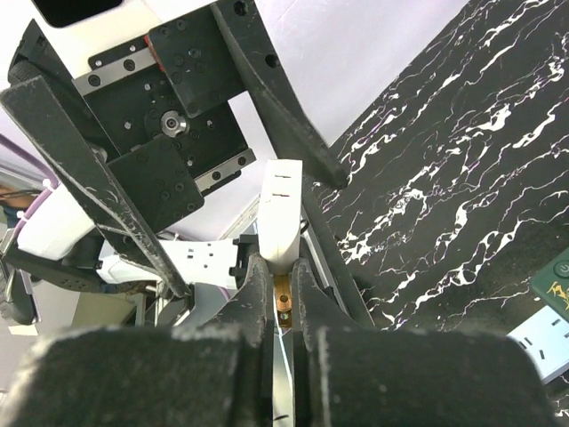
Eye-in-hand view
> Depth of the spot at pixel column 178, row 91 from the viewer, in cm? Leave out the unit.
20
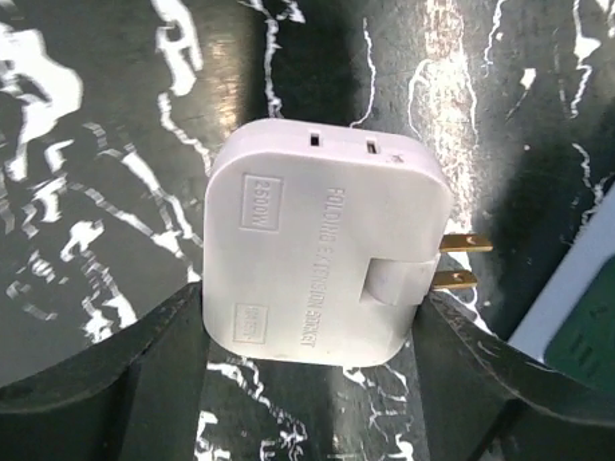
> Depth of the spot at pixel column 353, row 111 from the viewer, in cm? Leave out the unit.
19
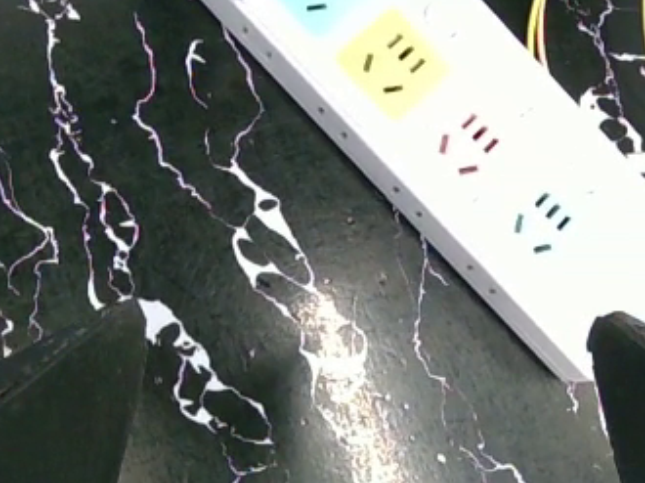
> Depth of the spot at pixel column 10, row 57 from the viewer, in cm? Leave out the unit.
29
